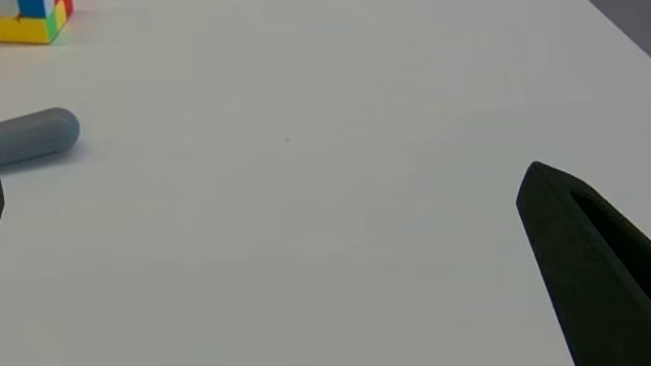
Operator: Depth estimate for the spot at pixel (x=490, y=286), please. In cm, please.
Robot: 32.4 cm
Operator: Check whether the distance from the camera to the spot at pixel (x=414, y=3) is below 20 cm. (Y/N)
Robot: N
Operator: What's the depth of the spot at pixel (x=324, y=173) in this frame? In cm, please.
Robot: 37.6 cm
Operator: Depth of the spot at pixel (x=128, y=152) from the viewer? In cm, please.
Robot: 37.3 cm
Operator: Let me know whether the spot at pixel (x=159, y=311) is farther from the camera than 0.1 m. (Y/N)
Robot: Y
